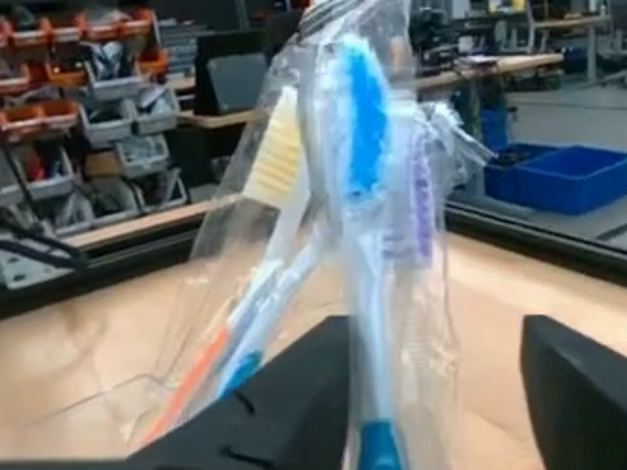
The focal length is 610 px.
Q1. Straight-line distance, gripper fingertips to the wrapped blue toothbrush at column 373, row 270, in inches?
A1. 0.7 inches.

